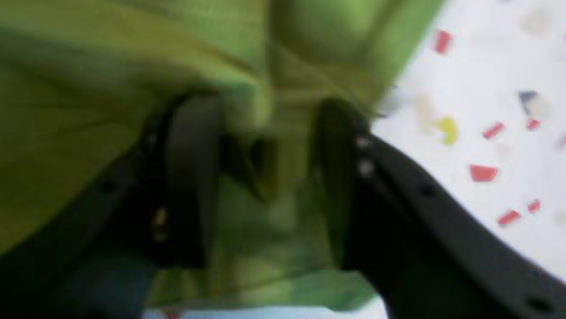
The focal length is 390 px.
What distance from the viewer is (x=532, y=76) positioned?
161mm

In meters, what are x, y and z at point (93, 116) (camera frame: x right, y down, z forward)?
(-0.056, -0.013, 0.114)

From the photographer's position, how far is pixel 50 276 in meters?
0.058

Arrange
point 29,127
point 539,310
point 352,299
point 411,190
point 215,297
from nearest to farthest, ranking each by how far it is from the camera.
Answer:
point 539,310 → point 411,190 → point 29,127 → point 215,297 → point 352,299

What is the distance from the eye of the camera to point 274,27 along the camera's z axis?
0.116 m

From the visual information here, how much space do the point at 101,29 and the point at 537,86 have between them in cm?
16.2

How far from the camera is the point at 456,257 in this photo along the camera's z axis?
0.211ft

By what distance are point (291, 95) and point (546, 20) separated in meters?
0.110

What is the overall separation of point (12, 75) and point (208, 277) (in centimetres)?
8.4

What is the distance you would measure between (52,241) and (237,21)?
7.5 centimetres

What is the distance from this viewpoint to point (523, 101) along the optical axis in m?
0.164

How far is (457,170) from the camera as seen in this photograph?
167mm

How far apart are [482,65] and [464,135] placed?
2.8 cm

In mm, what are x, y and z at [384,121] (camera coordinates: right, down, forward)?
(39, -15, 155)

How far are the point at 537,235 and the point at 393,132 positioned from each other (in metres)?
0.089

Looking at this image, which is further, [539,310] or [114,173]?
[114,173]

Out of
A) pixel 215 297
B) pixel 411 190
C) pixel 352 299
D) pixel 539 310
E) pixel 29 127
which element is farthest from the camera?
pixel 352 299

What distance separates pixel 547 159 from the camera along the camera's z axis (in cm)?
17.3

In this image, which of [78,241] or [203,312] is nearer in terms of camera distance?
[78,241]

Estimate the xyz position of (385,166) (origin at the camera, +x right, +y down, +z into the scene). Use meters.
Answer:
(0.022, 0.002, 0.087)

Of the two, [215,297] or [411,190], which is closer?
[411,190]

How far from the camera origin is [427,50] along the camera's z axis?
0.493 feet

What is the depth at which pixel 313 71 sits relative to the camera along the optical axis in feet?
0.401
